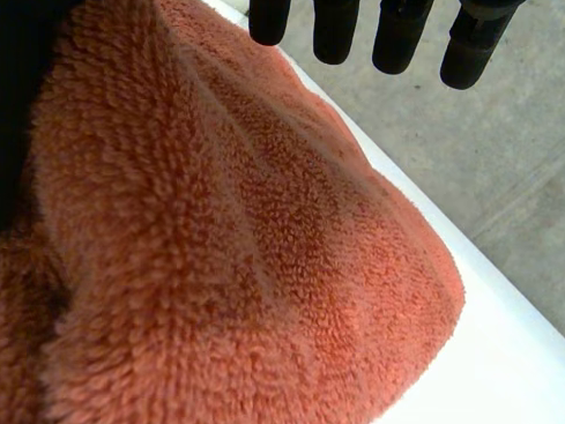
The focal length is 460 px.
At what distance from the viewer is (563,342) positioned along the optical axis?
535mm

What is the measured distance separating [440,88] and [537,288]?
29.9cm

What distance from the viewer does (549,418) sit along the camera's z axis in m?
0.296

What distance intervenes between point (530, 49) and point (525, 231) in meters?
0.235

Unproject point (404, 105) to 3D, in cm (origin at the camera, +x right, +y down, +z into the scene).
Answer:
(18.1, -15.8, 69.6)

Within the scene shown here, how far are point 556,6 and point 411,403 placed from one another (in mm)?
600

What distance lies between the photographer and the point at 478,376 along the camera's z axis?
10.53 inches

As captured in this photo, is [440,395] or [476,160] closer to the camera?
[440,395]

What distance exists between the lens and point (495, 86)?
0.631 metres

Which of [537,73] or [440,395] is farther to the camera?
[537,73]

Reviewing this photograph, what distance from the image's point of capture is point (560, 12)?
596 mm

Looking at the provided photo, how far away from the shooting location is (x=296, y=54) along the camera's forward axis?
31.79 inches

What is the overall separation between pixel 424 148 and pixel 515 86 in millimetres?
136

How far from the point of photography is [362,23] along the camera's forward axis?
0.743m

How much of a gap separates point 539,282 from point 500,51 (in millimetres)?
306

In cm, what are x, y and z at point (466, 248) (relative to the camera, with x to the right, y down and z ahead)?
(22.4, 4.6, 57.3)

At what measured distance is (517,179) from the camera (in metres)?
0.610

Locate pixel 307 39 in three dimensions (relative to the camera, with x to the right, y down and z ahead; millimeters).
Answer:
(43, -296, 798)

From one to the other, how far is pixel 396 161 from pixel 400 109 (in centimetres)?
7.8

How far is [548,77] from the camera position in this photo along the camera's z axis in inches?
23.55
